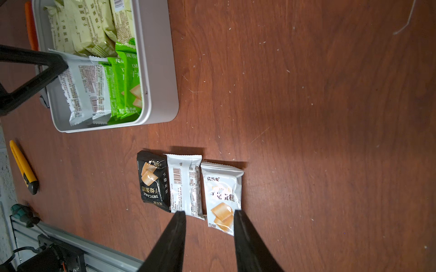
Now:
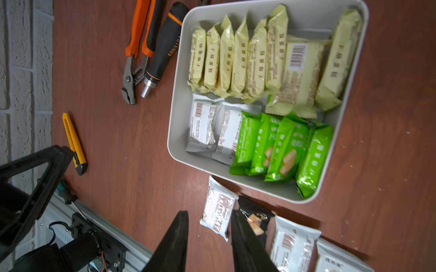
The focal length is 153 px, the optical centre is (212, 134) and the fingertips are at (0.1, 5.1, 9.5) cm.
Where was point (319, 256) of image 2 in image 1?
[203, 179]
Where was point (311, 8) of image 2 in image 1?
out of view
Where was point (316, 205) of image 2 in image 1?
[194, 133]
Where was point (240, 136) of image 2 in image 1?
[108, 87]
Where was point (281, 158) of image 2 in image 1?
[127, 91]
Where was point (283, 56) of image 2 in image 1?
[104, 0]
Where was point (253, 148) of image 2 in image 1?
[118, 95]
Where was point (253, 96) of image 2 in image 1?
[100, 47]
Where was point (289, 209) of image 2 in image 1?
[178, 146]
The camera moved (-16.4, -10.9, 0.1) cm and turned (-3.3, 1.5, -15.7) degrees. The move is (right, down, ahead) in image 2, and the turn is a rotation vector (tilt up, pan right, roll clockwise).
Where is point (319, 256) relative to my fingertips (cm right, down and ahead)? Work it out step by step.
Match in image 1: (203, 179)
Lens distortion: small
Corrected for the turn = (203, 179) rotated by (3.3, -1.5, 15.7) degrees = (189, 165)
Disparity in x = 189 - 319 = -130 px
Pixels from centre = 189 - 212 = -23 px
Depth = (focal length * move right - pixels from centre * move ahead) / disparity = (153 * (-16.4) - (-23) * 0.1) / (-130) = (-2509.2 - (-2.3)) / (-130) = -2506.9 / (-130) = 19.3 cm
Right of the camera: about 13.6 cm
Down from the camera: about 14.5 cm
Offset = (right, down, depth) - fingertips = (13.6, 14.5, 19.3) - (0.1, 5.1, 9.5) = (13.5, 9.4, 9.8) cm
Would the fingertips close on that exact spot? no
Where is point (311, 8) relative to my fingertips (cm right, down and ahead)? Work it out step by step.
Match in image 1: out of view, so can't triangulate
Depth by eye: about 16.1 cm
Right of the camera: about 10.5 cm
Down from the camera: about -12.4 cm
Offset = (right, down, depth) - fingertips = (10.5, -12.4, 16.1) - (0.1, 5.1, 9.5) = (10.4, -17.5, 6.6) cm
Would the fingertips close on that exact spot? no
